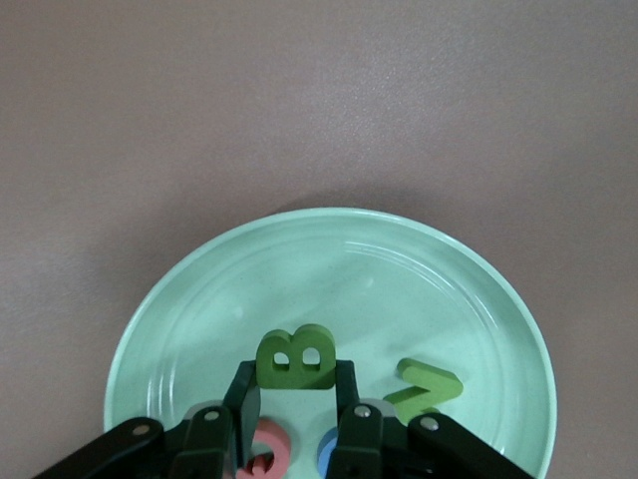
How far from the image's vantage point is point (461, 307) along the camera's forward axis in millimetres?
180

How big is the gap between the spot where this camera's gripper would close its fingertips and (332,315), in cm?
3.5

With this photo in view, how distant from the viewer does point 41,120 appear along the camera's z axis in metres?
0.17

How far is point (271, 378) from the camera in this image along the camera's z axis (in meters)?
0.15

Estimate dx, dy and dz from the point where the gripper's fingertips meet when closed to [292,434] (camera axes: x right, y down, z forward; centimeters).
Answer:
(-0.4, 3.8, 3.0)

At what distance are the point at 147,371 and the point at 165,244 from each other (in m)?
0.06

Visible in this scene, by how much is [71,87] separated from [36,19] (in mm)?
29

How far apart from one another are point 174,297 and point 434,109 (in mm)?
142

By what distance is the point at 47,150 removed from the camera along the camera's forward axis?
0.17 m

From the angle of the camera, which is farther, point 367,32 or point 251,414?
point 367,32

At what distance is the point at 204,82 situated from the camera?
169mm

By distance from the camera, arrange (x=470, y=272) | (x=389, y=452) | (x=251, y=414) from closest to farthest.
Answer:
(x=389, y=452) < (x=251, y=414) < (x=470, y=272)

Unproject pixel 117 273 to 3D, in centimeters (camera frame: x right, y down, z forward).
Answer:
(-9.7, 1.6, 18.3)

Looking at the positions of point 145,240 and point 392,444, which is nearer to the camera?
point 392,444

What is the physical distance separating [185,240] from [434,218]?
11.7 centimetres

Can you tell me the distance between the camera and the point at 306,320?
18.4 centimetres

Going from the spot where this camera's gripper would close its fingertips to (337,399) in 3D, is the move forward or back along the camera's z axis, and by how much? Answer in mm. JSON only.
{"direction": "back", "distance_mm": 36}

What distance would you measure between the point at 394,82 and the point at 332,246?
7.8 cm

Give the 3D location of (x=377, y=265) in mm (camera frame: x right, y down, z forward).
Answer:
(26, 11, 178)

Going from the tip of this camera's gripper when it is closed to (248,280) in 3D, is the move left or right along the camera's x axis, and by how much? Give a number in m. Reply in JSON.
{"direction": "left", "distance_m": 0.023}

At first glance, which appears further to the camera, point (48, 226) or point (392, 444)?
point (48, 226)

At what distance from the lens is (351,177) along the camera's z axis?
177 mm

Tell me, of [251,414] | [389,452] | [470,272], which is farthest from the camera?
[470,272]

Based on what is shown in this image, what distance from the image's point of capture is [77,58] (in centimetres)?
16.7

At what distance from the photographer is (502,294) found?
16.1 cm

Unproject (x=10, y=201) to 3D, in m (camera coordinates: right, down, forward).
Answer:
(-0.143, -0.018, 0.176)
